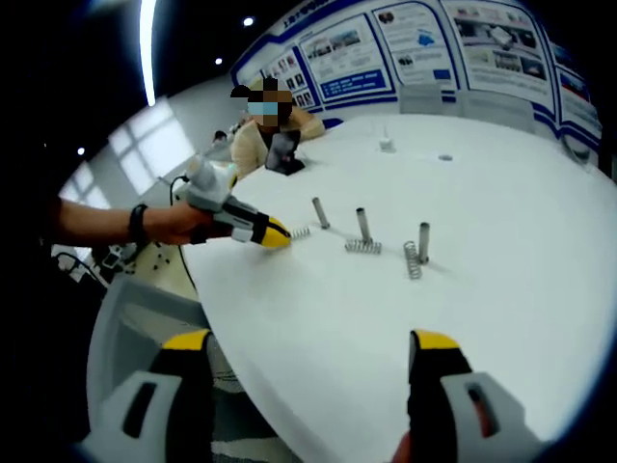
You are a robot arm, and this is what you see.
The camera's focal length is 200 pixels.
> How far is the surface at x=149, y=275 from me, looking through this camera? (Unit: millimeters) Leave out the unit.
2205
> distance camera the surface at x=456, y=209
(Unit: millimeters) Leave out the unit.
267
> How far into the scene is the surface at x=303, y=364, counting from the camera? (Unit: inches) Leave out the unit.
7.3
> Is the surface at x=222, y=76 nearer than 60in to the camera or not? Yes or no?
no
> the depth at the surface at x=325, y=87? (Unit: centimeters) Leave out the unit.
222.8
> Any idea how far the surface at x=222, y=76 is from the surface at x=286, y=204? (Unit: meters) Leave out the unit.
5.083
